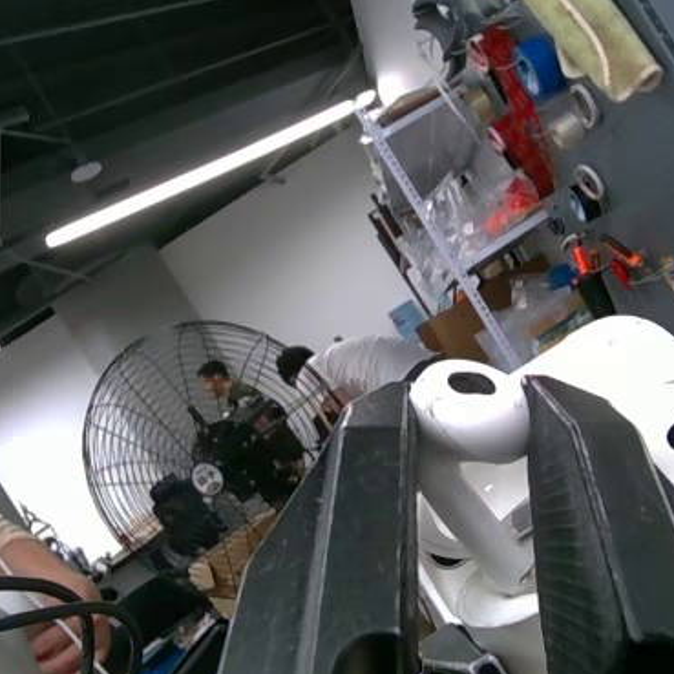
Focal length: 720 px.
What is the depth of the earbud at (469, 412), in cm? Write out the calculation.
Real size ≈ 1.4 cm
Edge pixels: (469, 362), (469, 461)
Size in pixels = 461 − 362 = 99 px
Distance from the camera = focal length × real size / size in pixels = 720 × 1.4 / 99 = 10.2 cm
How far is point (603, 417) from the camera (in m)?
0.082
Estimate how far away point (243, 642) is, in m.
0.059
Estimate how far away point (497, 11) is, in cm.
129.3
